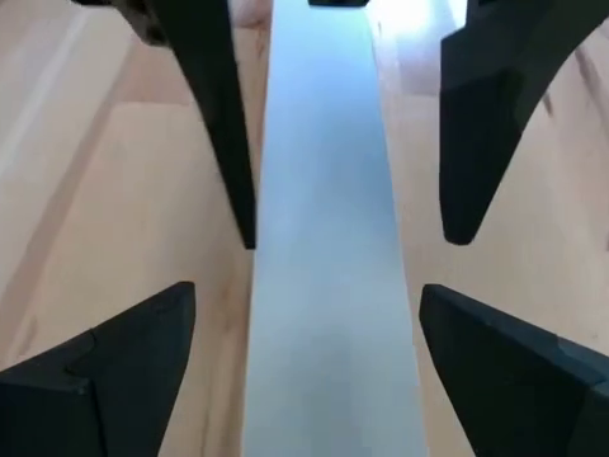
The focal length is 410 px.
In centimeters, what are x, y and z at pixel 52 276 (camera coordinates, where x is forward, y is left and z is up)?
(18.9, 12.2, -2.3)

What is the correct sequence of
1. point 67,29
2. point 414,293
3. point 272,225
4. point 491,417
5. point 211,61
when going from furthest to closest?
point 67,29
point 414,293
point 272,225
point 211,61
point 491,417

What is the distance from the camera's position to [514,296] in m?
0.21

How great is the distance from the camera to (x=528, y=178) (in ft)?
0.81

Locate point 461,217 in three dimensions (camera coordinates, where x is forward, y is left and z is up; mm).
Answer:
(141, -52, 4)

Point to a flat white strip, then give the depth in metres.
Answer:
[321, 241], 0.153 metres

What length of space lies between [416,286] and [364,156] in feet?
0.23

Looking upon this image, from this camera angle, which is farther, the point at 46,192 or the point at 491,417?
the point at 46,192

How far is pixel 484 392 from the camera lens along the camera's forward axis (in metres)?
0.08

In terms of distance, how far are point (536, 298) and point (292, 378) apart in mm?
140

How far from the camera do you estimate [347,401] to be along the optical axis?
0.13 m

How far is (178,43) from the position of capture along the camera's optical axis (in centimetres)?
10.6

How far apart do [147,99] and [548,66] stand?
22.2 centimetres

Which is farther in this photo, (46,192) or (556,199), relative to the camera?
(556,199)

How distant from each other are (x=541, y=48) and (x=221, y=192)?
0.512 ft

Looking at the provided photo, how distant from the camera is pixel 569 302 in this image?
0.21 meters

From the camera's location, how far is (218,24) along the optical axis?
0.346 ft

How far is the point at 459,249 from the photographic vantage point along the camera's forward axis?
8.56 inches
